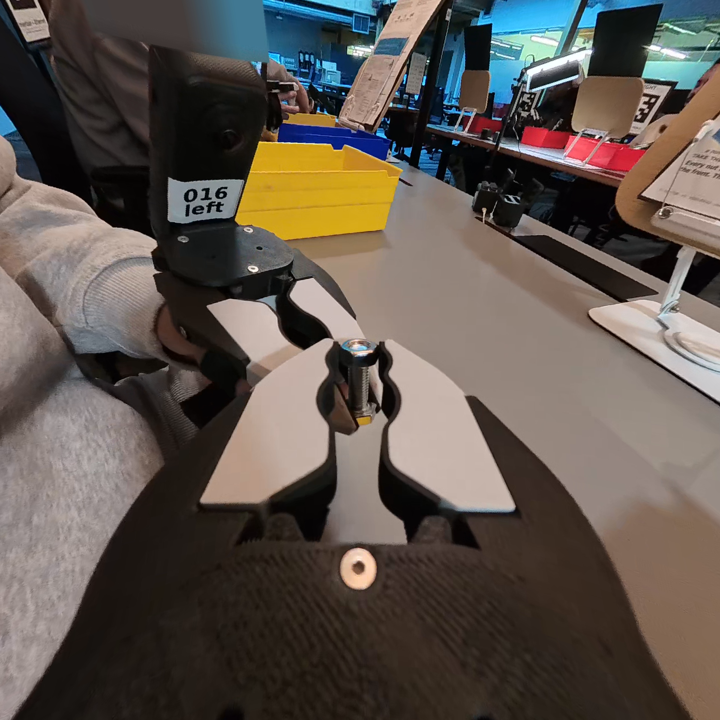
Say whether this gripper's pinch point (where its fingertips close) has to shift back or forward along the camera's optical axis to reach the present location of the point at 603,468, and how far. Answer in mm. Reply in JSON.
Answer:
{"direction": "forward", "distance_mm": 98}

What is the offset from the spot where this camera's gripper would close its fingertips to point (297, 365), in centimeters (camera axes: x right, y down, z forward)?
(-2.2, 0.9, -3.7)

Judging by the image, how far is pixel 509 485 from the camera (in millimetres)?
69

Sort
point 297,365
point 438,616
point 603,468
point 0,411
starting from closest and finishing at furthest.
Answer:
point 438,616
point 297,365
point 0,411
point 603,468

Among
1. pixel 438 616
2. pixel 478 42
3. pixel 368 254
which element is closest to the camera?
pixel 438 616

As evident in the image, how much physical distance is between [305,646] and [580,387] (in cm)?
35.8

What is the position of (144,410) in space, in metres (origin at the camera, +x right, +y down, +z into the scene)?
(-0.181, 0.043, 0.254)

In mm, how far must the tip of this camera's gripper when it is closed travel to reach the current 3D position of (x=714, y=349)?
491

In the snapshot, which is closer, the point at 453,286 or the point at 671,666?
the point at 671,666

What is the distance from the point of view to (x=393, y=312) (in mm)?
380

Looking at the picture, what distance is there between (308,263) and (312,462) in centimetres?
15.6

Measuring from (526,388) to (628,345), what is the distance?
0.19m

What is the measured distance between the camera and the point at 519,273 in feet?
1.67

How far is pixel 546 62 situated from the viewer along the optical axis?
1.65 metres

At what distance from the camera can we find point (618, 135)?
152.4 cm

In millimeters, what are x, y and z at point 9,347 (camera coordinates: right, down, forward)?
(-206, -7, 177)

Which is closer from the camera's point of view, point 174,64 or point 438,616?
point 438,616

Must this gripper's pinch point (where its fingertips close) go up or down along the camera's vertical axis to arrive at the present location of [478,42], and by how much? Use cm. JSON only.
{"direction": "up", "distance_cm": 214.6}

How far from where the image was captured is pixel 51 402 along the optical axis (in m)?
0.21

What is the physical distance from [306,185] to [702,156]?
17.79 inches

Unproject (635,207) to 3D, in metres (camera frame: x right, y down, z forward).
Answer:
(0.315, -0.174, 0.345)

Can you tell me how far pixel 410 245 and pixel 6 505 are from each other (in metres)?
0.56

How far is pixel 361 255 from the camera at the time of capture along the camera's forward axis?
489 millimetres

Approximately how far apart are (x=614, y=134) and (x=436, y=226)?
66.67 inches

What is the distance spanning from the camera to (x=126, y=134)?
767 mm

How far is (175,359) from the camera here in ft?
0.72
